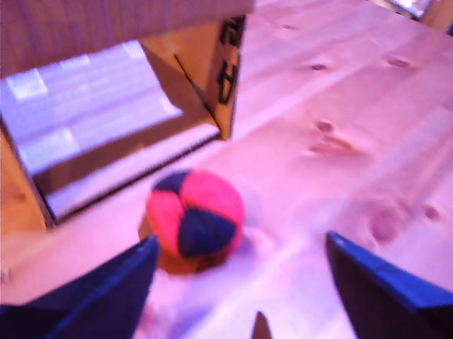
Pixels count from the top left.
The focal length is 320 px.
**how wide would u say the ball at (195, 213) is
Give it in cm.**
5.6

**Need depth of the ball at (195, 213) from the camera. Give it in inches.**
7.0

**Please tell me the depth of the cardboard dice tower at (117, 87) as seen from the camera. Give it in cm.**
24.3

